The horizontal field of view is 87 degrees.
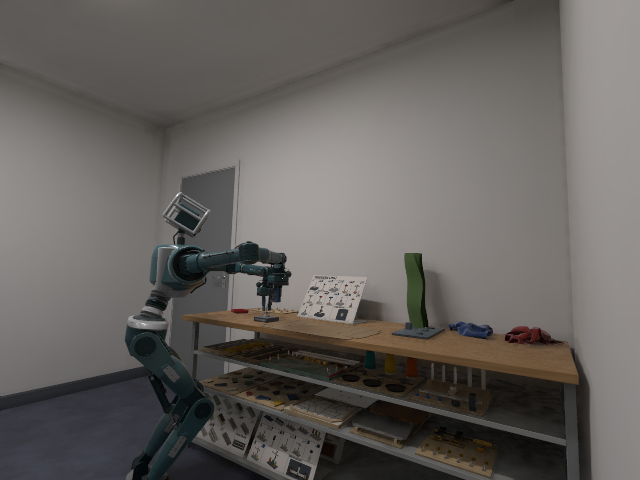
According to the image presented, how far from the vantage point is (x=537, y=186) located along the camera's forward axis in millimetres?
1711

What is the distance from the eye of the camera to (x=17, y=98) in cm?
265.2

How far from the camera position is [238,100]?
303.6cm

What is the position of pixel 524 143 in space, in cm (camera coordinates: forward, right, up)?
(176.2, 106.4, 50.2)

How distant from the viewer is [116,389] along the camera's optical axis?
3012 mm

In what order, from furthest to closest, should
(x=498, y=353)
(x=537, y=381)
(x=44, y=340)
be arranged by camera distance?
(x=44, y=340) > (x=537, y=381) > (x=498, y=353)

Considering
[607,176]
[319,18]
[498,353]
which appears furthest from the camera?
[319,18]

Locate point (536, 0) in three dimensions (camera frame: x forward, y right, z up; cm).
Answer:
(179.7, 114.9, 127.1)

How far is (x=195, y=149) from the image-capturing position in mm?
3353

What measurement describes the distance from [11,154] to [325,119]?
243.3 centimetres

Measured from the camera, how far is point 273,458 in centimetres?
175.1

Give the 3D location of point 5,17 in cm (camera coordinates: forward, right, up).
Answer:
(210.1, -195.1, 138.0)

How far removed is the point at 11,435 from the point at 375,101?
318.5cm

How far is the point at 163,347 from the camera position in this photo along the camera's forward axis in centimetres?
151.3

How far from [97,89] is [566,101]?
11.142 feet

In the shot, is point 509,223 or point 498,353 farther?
point 509,223

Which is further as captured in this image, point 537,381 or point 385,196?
point 385,196

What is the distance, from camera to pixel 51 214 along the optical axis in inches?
110.70

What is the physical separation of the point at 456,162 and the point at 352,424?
58.89 inches

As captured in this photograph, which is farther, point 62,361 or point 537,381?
point 62,361

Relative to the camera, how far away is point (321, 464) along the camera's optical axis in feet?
5.898

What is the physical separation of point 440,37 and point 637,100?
79.76 inches

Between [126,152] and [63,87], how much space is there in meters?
0.686
